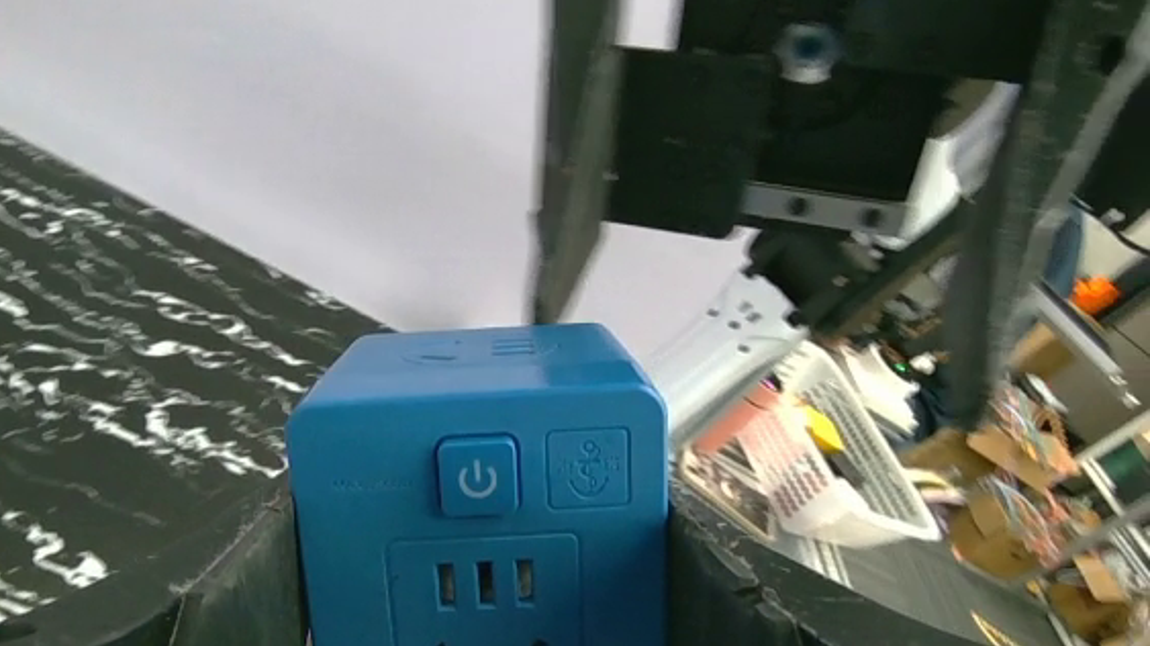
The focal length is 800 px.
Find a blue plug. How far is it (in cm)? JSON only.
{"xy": [481, 522], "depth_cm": 12.5}
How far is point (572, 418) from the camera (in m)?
0.12
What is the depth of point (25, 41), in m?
0.73
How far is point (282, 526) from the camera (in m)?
0.12
